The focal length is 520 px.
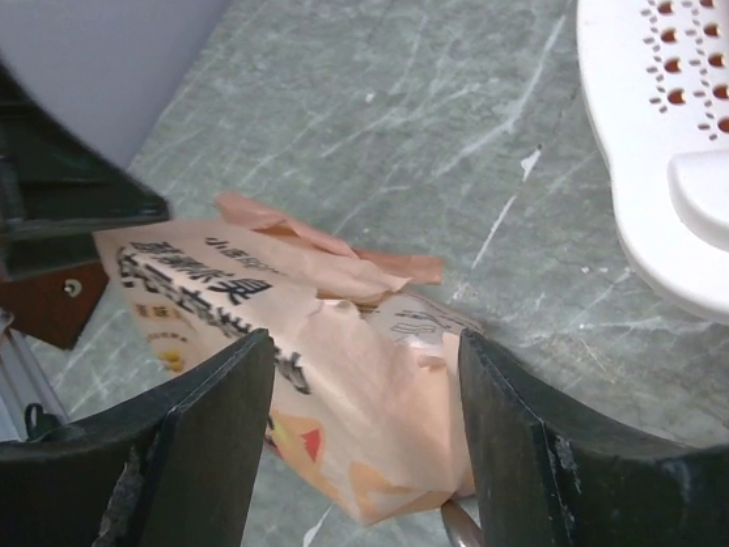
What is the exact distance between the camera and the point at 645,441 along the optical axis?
0.07m

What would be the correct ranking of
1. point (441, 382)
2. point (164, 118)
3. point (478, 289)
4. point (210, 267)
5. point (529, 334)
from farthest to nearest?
point (164, 118)
point (478, 289)
point (529, 334)
point (210, 267)
point (441, 382)

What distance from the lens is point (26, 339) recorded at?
2.168 feet

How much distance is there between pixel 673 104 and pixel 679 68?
0.02 m

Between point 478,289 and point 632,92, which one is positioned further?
point 478,289

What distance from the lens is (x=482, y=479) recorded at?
4.35 inches

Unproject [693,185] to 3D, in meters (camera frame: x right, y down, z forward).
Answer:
(0.115, -0.031, 0.176)

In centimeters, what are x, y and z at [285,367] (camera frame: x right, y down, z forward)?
(-3.0, 3.5, 19.6)

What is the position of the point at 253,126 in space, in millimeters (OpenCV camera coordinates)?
(-118, -156, 551)

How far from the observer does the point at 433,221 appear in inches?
15.13

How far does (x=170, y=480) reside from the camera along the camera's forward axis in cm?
8.0

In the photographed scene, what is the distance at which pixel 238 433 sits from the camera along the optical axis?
11.4 centimetres

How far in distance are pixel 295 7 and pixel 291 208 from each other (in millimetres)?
269

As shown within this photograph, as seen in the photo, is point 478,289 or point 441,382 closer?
point 441,382

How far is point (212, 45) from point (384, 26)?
27.6cm

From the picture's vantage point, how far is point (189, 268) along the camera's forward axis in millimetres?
254

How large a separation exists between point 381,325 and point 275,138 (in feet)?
1.16

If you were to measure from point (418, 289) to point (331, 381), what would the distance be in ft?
0.63

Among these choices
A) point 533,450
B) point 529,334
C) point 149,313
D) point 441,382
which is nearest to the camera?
point 533,450

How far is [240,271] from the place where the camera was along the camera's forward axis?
25.1 cm

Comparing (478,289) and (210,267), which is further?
(478,289)

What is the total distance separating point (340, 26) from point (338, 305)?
0.42m

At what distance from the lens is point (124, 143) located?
0.69m
